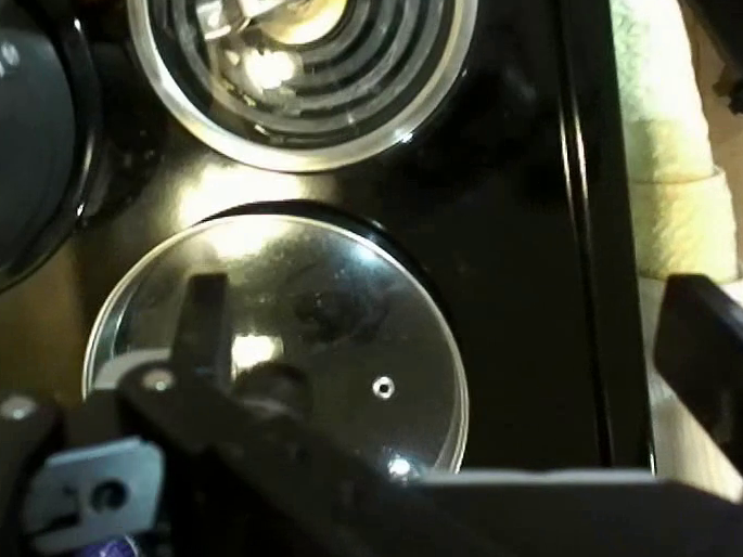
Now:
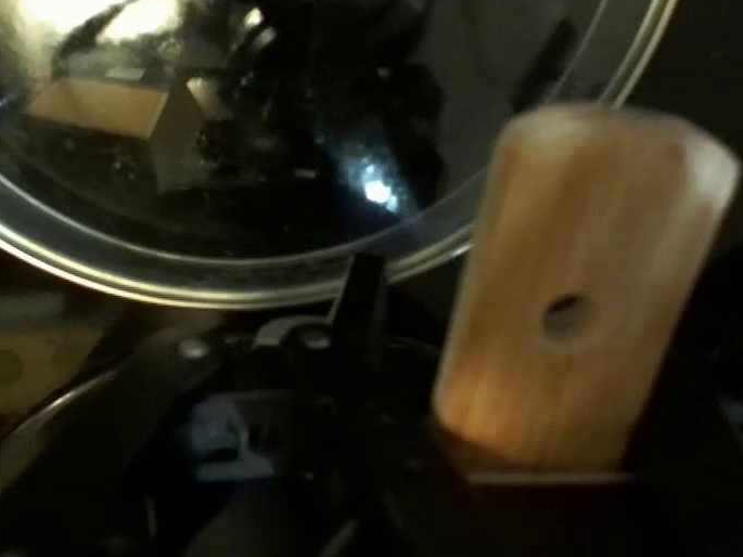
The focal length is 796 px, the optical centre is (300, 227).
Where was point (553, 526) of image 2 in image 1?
on the gripper
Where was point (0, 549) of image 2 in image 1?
on the gripper
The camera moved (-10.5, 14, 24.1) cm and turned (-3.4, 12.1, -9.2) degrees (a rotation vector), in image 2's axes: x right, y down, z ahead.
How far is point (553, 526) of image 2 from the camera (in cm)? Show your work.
In image 1: it moves with the camera, so can't triangulate
Depth by eye ≈ 8.9 cm
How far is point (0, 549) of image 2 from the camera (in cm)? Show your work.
In image 1: it moves with the camera, so can't triangulate
Depth by eye ≈ 8.3 cm
